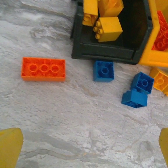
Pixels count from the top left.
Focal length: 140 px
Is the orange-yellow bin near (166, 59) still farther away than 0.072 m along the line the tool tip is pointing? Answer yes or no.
yes
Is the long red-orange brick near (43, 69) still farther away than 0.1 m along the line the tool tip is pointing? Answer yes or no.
yes
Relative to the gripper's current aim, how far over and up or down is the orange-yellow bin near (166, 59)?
right: 0.139 m and up: 0.004 m
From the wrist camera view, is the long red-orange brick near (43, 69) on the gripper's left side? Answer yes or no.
yes
